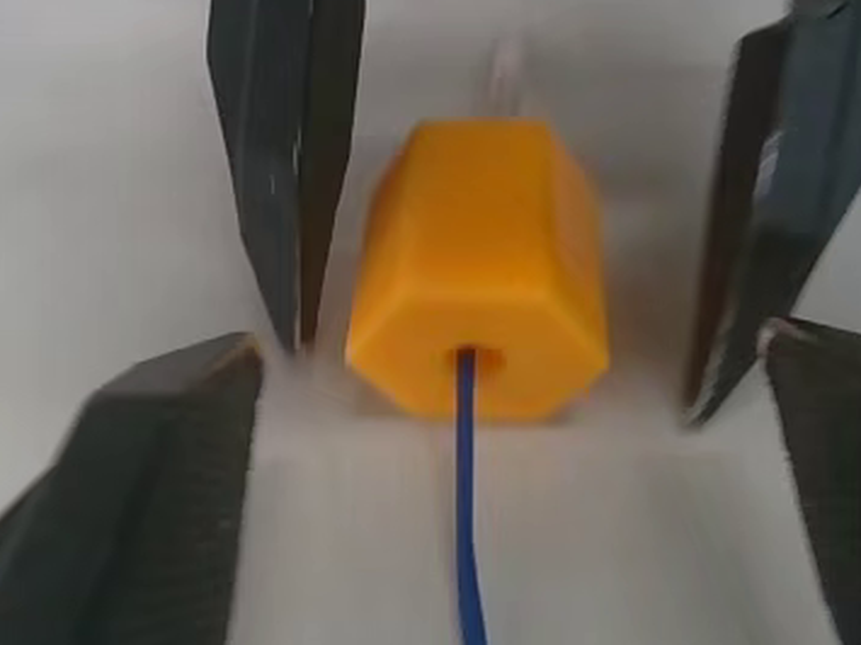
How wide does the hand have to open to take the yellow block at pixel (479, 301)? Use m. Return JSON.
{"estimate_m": 0.030}

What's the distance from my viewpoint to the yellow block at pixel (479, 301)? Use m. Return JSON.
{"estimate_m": 0.107}

